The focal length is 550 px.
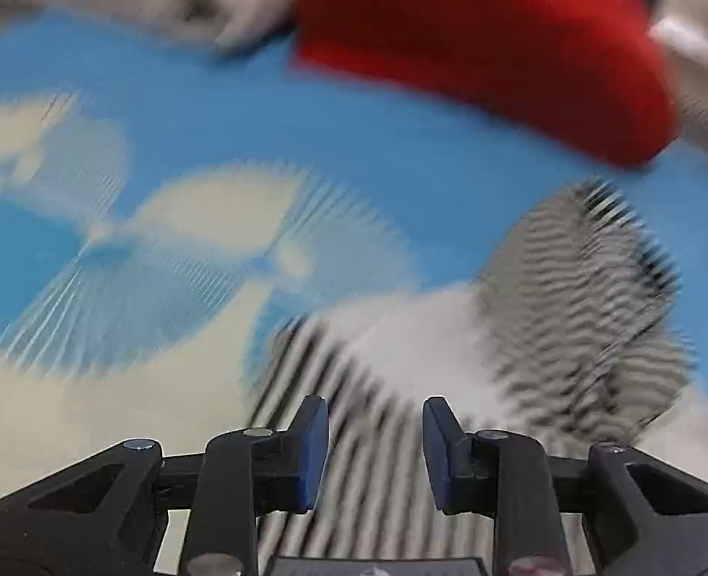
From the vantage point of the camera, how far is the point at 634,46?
59.6cm

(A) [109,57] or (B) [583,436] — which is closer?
(B) [583,436]

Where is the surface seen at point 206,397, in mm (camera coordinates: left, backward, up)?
(108, -376, -80)

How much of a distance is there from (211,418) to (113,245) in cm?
19.3

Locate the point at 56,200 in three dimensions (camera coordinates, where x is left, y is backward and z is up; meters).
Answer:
(0.296, -0.469, 0.084)

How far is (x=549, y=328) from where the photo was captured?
452mm

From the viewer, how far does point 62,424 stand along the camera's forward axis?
1.099ft

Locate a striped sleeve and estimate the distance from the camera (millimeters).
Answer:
(308, 376), 388 millimeters

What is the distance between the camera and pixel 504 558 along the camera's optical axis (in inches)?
2.38

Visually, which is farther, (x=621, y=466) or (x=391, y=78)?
(x=391, y=78)

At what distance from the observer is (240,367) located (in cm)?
39.9

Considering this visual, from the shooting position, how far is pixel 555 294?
47.5cm

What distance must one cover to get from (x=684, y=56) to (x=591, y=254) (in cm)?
80.7

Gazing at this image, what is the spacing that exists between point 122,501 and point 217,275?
0.39 meters

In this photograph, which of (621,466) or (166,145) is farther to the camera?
(166,145)

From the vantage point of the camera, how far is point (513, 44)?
2.033 feet

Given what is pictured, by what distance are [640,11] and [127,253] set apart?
0.78m

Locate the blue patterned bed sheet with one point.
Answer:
[117, 258]

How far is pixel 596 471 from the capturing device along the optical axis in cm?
8.3
